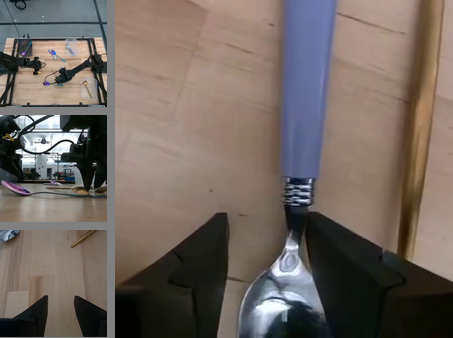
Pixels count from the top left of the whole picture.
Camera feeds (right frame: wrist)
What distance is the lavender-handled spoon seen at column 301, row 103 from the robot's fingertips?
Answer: 4 cm
